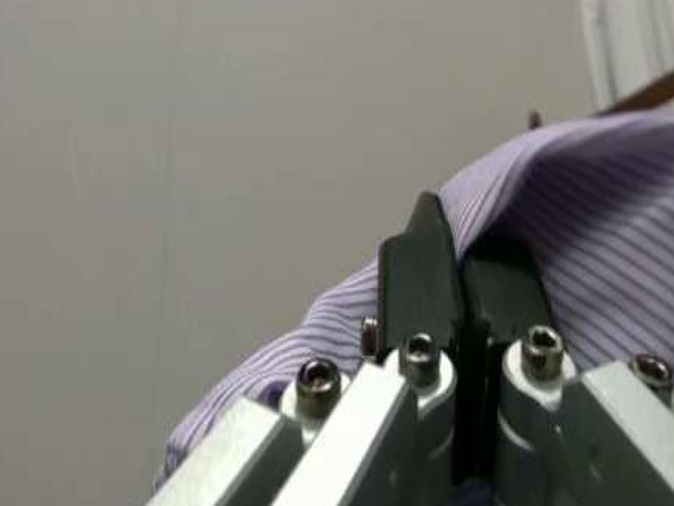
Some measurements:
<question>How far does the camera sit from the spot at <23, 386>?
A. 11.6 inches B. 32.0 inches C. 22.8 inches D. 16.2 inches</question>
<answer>C. 22.8 inches</answer>
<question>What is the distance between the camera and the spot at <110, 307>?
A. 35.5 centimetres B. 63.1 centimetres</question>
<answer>B. 63.1 centimetres</answer>
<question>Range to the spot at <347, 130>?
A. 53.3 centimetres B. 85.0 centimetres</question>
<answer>B. 85.0 centimetres</answer>
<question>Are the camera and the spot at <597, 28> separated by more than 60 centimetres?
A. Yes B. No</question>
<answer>A. Yes</answer>
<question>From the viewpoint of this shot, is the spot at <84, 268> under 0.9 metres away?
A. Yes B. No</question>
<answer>A. Yes</answer>
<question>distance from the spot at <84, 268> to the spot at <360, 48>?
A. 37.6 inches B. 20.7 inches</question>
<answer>B. 20.7 inches</answer>
